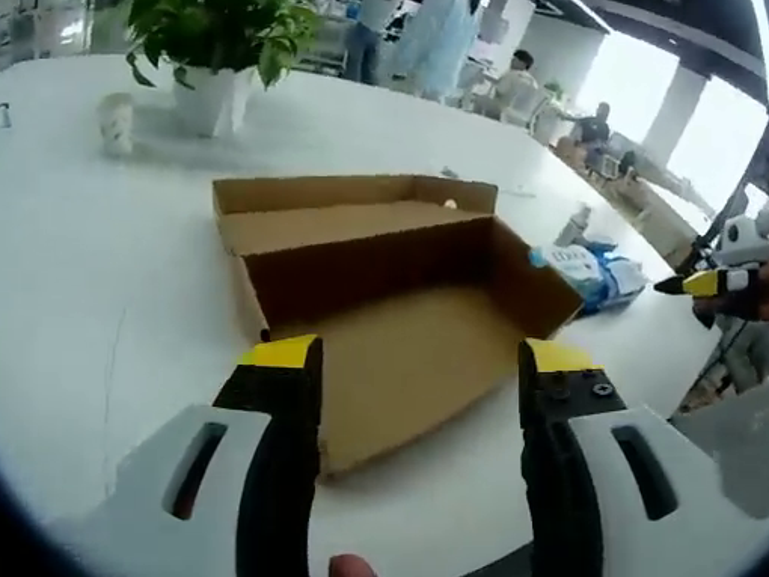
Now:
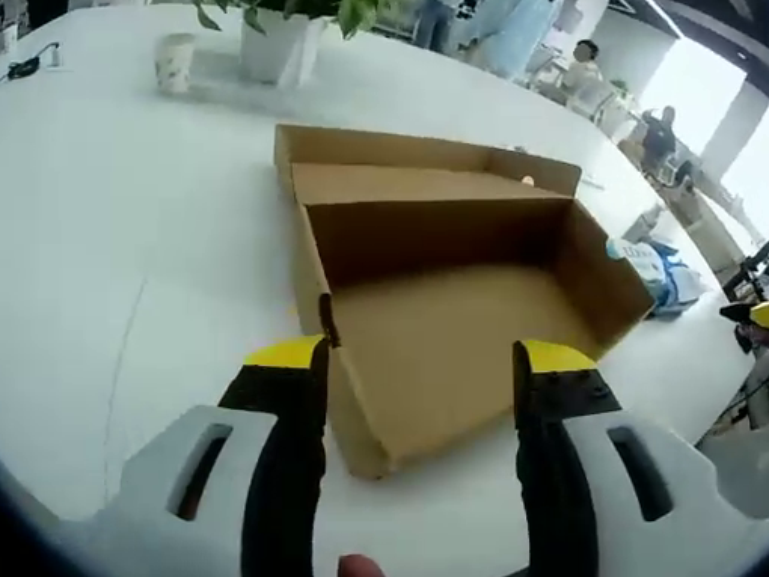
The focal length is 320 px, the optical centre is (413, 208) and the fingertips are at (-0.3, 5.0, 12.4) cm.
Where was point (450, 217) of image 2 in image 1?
[374, 252]
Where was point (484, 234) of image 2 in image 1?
[413, 261]
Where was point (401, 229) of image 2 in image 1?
[330, 268]
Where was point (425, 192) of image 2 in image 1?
[353, 229]
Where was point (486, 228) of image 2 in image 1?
[414, 255]
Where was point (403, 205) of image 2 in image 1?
[328, 247]
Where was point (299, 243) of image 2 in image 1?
[241, 291]
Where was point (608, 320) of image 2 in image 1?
[542, 324]
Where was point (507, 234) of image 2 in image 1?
[435, 258]
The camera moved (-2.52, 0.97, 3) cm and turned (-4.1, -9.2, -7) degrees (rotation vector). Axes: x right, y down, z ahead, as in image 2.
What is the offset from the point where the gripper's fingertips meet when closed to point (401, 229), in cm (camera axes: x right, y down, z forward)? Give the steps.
Match in image 1: (330, 268)
Lens distortion: too large to triangulate
Depth by eye ≈ 24.5 cm
Right of the camera = (x - centre x) × depth / focal length = (401 - 413) × 24.5 / 320 = -0.9 cm
Down from the camera = (y - centre y) × depth / focal length = (229 - 208) × 24.5 / 320 = 1.6 cm
From the fingertips = (right, down, depth) - fingertips = (-0.9, 1.6, 24.5) - (-0.3, 5.0, 12.4) = (-0.6, -3.4, 12.1) cm
Between the fingers? no
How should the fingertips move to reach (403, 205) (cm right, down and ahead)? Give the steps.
Match in image 1: (328, 247)
Lens distortion: too large to triangulate
Depth by eye ≈ 23.0 cm
Right of the camera = (x - centre x) × depth / focal length = (403 - 413) × 23.0 / 320 = -0.7 cm
Down from the camera = (y - centre y) × depth / focal length = (205 - 208) × 23.0 / 320 = -0.2 cm
From the fingertips = (right, down, depth) - fingertips = (-0.7, -0.2, 23.0) - (-0.3, 5.0, 12.4) = (-0.4, -5.2, 10.6) cm
Between the fingers? no
